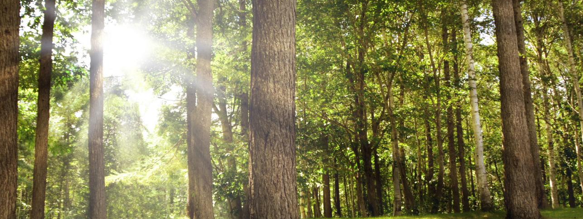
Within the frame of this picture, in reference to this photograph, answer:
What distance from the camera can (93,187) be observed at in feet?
25.0

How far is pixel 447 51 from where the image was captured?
16319mm

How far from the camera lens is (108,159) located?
3414cm

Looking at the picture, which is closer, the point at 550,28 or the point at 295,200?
the point at 295,200

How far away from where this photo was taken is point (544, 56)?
2392 centimetres

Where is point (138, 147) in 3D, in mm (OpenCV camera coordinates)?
(-14959, 3730, 34458)

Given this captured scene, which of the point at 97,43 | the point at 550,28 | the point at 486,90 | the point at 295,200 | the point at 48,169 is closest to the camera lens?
the point at 295,200

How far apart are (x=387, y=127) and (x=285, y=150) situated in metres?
14.0

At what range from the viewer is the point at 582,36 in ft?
66.8

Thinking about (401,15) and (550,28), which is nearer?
(401,15)

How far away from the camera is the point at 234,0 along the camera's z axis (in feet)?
56.0

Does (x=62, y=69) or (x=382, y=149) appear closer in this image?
(x=62, y=69)

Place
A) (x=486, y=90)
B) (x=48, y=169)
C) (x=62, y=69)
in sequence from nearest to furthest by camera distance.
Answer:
1. (x=62, y=69)
2. (x=486, y=90)
3. (x=48, y=169)

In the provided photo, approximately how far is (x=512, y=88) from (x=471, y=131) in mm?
16262

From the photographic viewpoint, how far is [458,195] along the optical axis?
14994 millimetres

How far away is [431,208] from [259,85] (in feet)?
54.5

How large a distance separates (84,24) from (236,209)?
1034 centimetres

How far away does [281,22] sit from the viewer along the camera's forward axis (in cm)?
471

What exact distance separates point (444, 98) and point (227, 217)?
96.8 ft

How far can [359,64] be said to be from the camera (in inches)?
617

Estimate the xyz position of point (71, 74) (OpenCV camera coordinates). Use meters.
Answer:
(-9.35, -1.48, 15.06)

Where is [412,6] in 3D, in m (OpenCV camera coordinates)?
(5.19, -4.40, 15.30)

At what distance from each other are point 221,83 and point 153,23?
4.62m
